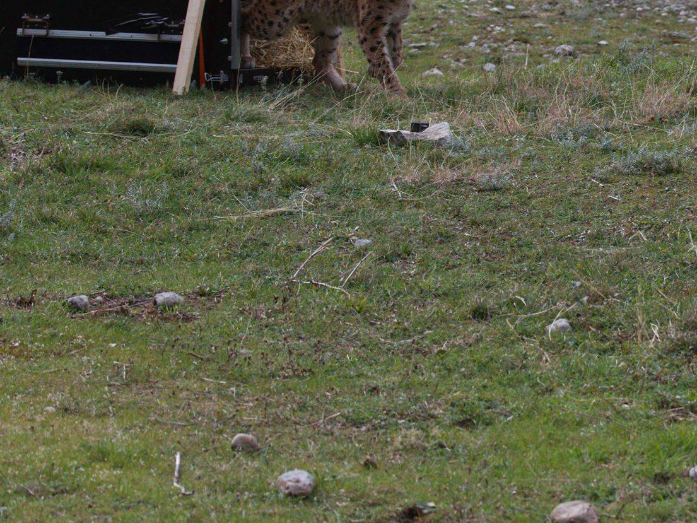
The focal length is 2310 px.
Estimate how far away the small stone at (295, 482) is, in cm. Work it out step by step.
Edge pixels: (276, 482), (315, 482)
Real size ≈ 12.6 cm
Size in pixels = 315 - 276 = 39 px
Distance = focal length × real size / size in pixels = 2310 × 12.6 / 39 = 746.3 cm
